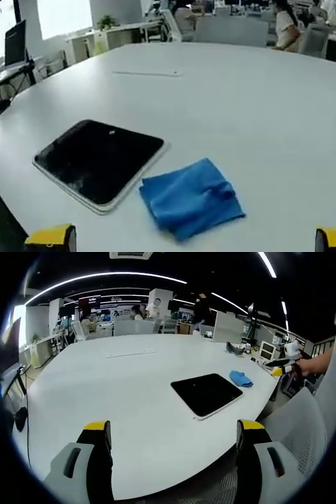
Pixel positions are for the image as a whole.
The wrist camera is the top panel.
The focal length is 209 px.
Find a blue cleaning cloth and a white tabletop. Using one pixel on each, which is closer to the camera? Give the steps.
Blue cleaning cloth: pixel (191, 198), depth ≈ 23.5 cm
White tabletop: pixel (272, 144), depth ≈ 33.2 cm
Compare the depths: 23.5 < 33.2
Answer: blue cleaning cloth
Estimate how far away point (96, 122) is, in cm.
42.1
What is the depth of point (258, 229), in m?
0.208
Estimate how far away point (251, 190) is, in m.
0.257
